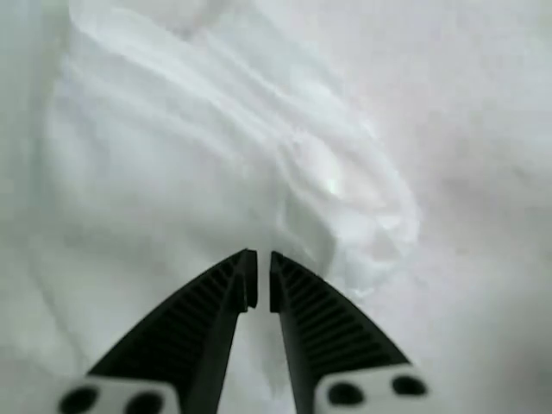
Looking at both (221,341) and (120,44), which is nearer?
(221,341)

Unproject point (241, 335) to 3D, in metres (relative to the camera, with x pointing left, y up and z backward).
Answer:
(0.017, -0.064, -0.193)

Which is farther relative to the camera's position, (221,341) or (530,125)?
(530,125)

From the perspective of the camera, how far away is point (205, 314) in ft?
0.317

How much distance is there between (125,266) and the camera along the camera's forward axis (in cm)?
17.4

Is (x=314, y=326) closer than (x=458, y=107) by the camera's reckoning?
Yes

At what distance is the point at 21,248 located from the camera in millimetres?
176

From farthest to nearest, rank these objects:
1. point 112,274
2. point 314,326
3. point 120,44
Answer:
point 112,274 > point 120,44 > point 314,326

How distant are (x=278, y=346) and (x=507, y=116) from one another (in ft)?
0.472

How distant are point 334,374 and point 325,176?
0.281 ft

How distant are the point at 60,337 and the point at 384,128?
0.587ft

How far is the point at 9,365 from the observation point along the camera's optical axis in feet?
0.668

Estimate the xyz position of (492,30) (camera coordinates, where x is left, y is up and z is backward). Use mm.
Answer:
(-80, 65, -144)

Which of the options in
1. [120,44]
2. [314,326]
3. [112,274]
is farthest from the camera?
[112,274]

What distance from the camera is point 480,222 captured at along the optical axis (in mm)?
170

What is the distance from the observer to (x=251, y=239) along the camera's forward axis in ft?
0.540

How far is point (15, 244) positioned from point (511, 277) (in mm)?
226

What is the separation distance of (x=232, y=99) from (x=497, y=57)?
0.330ft

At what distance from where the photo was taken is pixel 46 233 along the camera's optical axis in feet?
0.562

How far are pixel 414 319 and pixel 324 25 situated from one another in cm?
13.8

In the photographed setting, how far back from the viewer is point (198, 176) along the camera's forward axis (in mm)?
159

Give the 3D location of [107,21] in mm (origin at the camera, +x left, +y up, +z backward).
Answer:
(62, 69, -145)

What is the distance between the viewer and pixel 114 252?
17.2cm
